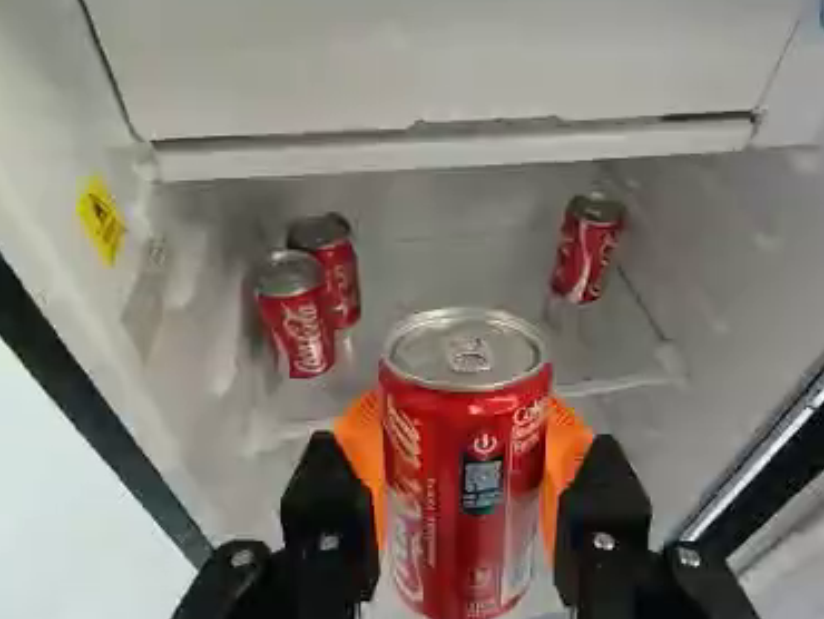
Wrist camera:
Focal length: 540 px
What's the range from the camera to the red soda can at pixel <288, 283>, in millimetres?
413 millimetres

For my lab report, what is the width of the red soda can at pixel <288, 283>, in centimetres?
4.7 centimetres

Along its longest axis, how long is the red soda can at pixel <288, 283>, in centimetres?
10.7 centimetres

